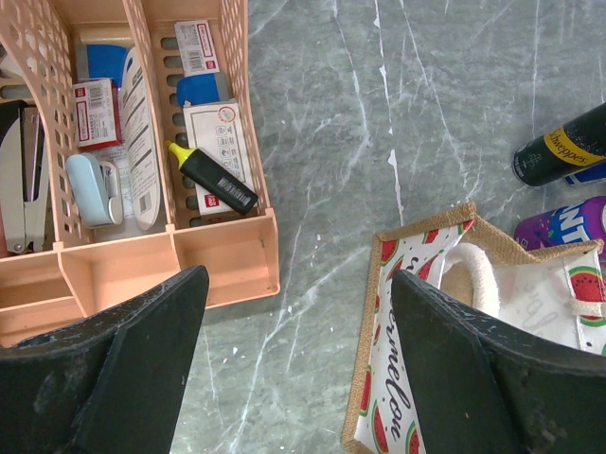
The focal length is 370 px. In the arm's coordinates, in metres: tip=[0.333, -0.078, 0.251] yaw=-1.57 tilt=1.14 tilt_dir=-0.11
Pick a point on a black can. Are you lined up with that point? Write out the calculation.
Black can: at (573, 147)
Spot straight below the gripper: (253, 307)
Gap right in the image ~ 0.325 m
Gap up in the image ~ 0.167 m
Image right, in the arm's axes = (cos(yaw), sin(yaw)) = (cos(-1.57), sin(-1.57)) = (0.001, -1.000)
Image up, in the arm's axes = (-sin(yaw), cos(yaw)) = (1.000, 0.001)
Move = gap right * image right + gap up * image up = 0.325 * (0.001, -1.000) + 0.167 * (1.000, 0.001) = (0.167, -0.325) m
Target = tip + move = (0.333, -0.078) + (0.167, -0.325) = (0.500, -0.403) m
Distance to move = sqrt(0.167**2 + (-0.325)**2) = 0.365 m
Lined up (within 0.02 m)? 0.365 >= 0.02, so no
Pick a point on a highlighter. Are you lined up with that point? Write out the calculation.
Highlighter: at (196, 165)
Spot straight below the gripper: (253, 307)
Gap right in the image ~ -0.062 m
Gap up in the image ~ 0.124 m
Image right, in the arm's axes = (cos(yaw), sin(yaw)) = (cos(-1.57), sin(-1.57)) = (0.001, -1.000)
Image up, in the arm's axes = (-sin(yaw), cos(yaw)) = (1.000, 0.001)
Move = gap right * image right + gap up * image up = -0.062 * (0.001, -1.000) + 0.124 * (1.000, 0.001) = (0.124, 0.062) m
Target = tip + move = (0.333, -0.078) + (0.124, 0.062) = (0.457, -0.016) m
Distance to move = sqrt(0.124**2 + 0.062**2) = 0.139 m
Lined up (within 0.02 m)? 0.139 >= 0.02, so no
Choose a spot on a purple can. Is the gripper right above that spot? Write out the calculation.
Purple can: at (579, 222)
Spot straight below the gripper: (253, 307)
Gap right in the image ~ 0.308 m
Gap up in the image ~ 0.080 m
Image right, in the arm's axes = (cos(yaw), sin(yaw)) = (cos(-1.57), sin(-1.57)) = (0.001, -1.000)
Image up, in the arm's axes = (-sin(yaw), cos(yaw)) = (1.000, 0.001)
Move = gap right * image right + gap up * image up = 0.308 * (0.001, -1.000) + 0.080 * (1.000, 0.001) = (0.080, -0.308) m
Target = tip + move = (0.333, -0.078) + (0.080, -0.308) = (0.413, -0.386) m
Distance to move = sqrt(0.080**2 + (-0.308)**2) = 0.318 m
Lined up (within 0.02 m)? 0.318 >= 0.02, so no
